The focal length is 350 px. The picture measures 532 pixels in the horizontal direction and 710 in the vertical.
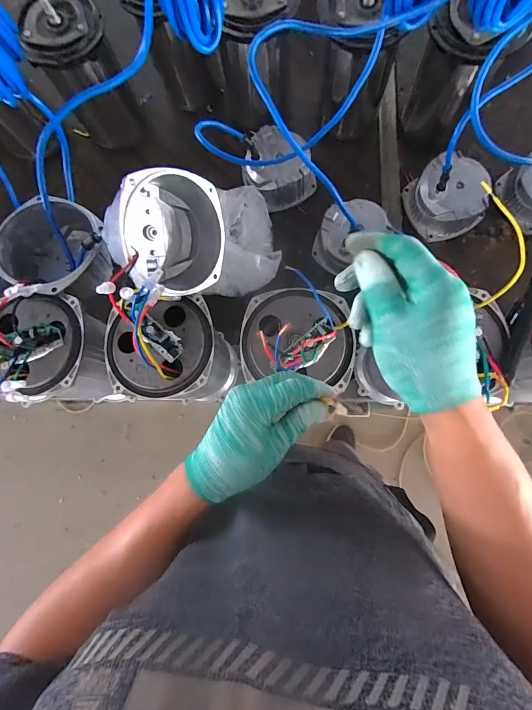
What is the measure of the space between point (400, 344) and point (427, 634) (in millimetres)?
178

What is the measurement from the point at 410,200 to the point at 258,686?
0.712 meters

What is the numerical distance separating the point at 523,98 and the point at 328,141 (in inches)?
14.96

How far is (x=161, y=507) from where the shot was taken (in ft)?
1.052

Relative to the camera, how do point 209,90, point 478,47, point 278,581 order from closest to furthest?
point 278,581
point 478,47
point 209,90

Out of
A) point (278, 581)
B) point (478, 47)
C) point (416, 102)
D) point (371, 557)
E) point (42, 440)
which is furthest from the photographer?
point (42, 440)

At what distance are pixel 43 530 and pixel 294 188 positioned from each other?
2081 millimetres

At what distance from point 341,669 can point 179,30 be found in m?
0.575

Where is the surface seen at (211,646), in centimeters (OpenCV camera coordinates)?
(-3.0, 15.9, 19.1)

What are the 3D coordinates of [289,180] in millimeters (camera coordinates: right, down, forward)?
(40, -303, 607)

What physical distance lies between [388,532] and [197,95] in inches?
32.74

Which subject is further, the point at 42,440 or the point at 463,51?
the point at 42,440

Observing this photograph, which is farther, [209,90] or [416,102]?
[209,90]

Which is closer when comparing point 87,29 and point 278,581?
point 278,581

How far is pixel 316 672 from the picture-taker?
183 millimetres

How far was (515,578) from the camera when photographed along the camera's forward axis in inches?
10.47

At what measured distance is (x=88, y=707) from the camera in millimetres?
176

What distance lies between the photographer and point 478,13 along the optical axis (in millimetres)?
356

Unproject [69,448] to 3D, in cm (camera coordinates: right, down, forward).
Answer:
(-89.4, 42.5, 159.0)

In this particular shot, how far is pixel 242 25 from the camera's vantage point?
0.525m

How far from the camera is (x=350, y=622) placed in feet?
0.705

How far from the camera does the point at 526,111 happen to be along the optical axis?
684 mm

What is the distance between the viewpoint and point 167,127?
780mm
